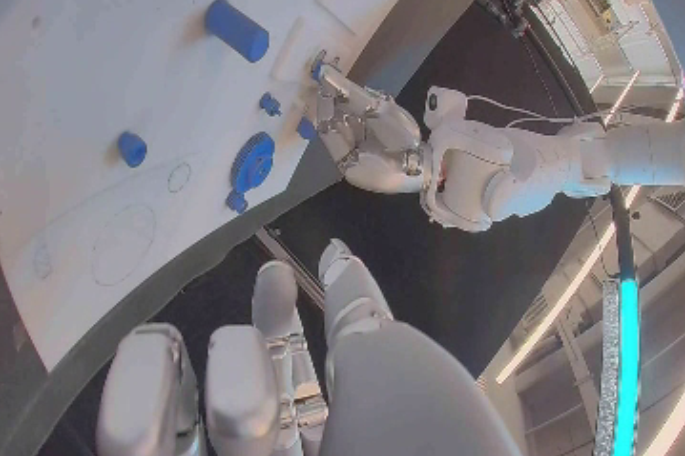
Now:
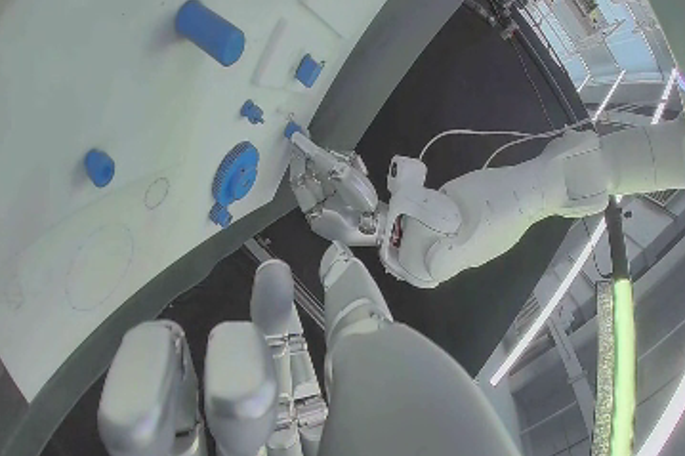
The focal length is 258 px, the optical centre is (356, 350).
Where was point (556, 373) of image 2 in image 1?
[562, 374]
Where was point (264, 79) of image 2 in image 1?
[281, 73]
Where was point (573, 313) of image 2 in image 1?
[581, 315]
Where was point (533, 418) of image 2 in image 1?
[538, 419]
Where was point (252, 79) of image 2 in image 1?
[271, 73]
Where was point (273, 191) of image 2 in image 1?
[287, 181]
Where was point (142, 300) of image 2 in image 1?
[160, 280]
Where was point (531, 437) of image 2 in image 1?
[536, 438]
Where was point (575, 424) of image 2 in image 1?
[580, 426]
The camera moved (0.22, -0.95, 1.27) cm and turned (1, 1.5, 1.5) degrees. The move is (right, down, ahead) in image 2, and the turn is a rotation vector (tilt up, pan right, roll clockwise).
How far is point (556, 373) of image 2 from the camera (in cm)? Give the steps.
Same point in image 1: (562, 374)
Lens distortion: too large to triangulate
Estimated depth ≈ 264.4 cm
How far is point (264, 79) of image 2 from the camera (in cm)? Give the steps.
Same point in image 1: (281, 73)
Lens distortion: too large to triangulate
Estimated depth ≈ 17.1 cm
